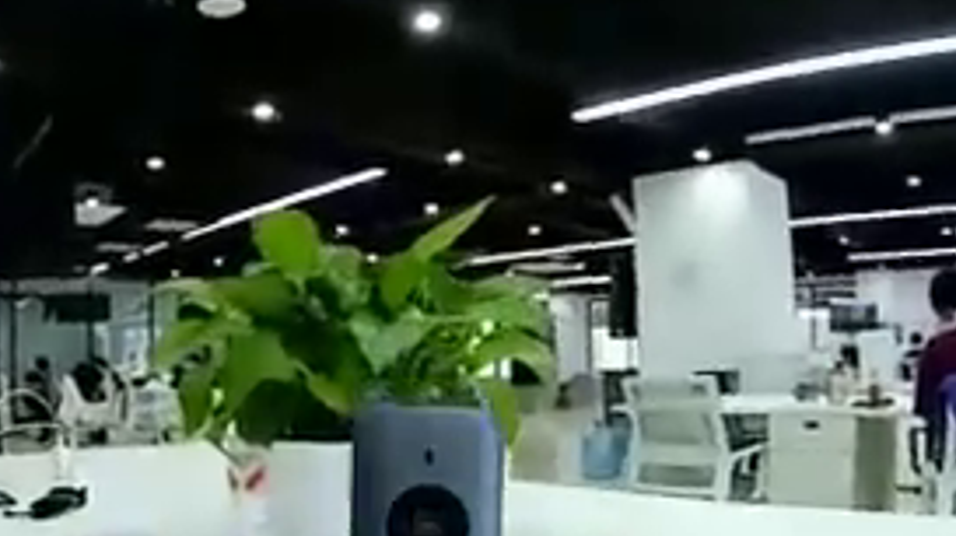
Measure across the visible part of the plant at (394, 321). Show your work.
Real size ≈ 34.6 cm
Endpoints: (172, 328), (543, 317)
Apparent size = sqrt((543 - 172)^2 + (328 - 317)^2) = 371 px
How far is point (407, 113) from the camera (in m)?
4.697
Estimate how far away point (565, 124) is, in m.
4.793
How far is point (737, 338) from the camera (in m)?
4.527
